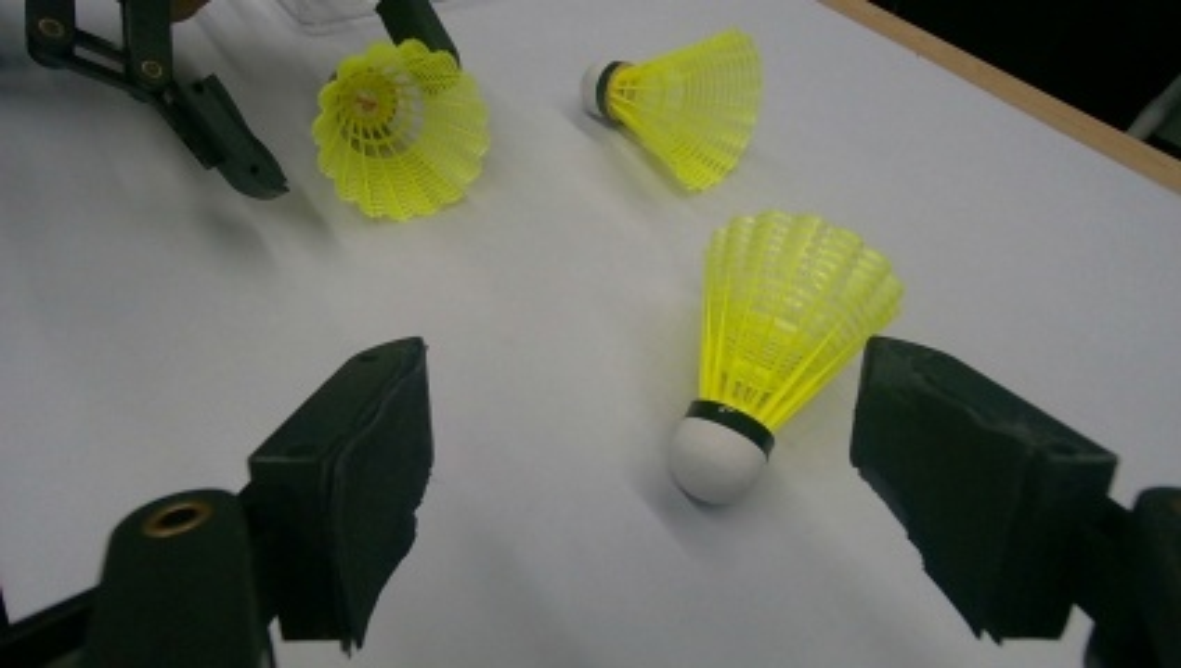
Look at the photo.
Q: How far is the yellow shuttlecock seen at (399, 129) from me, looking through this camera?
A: About 23.3cm.
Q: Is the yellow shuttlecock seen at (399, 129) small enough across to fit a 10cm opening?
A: Yes.
